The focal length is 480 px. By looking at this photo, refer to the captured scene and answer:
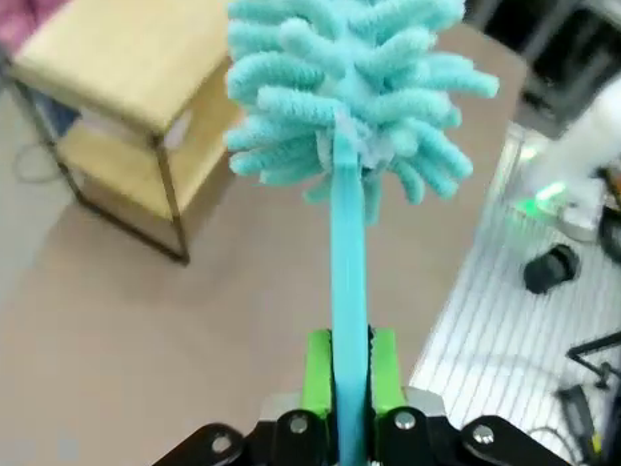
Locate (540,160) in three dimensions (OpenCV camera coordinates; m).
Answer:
(0.523, -0.167, 1.010)

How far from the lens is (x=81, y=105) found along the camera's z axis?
16.03 inches

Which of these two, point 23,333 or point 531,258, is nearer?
point 23,333

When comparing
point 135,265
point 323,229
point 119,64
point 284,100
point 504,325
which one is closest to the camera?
point 284,100

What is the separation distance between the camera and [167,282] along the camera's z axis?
0.692 metres

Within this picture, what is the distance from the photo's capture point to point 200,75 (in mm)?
425

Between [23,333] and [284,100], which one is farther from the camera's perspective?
[23,333]

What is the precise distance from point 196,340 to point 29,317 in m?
0.260

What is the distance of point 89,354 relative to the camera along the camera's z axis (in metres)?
0.631

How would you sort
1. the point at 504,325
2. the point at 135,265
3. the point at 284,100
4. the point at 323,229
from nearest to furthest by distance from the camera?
the point at 284,100
the point at 135,265
the point at 323,229
the point at 504,325

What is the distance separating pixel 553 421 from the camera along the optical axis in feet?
2.774

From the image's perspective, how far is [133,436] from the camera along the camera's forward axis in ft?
1.970

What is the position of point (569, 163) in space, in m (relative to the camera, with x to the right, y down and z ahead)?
(0.550, -0.150, 0.920)

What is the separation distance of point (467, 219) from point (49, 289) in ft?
2.290

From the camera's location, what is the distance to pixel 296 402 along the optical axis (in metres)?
0.118

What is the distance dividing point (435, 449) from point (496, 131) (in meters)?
0.923

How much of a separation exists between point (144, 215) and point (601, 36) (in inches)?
82.09

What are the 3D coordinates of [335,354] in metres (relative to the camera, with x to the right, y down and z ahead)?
(0.006, 0.033, 0.127)

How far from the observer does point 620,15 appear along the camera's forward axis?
1.538 meters

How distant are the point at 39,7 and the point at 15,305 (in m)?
0.516

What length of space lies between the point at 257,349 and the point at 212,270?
135 mm

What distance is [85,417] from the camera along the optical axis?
23.47 inches

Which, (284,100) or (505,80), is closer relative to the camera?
(284,100)
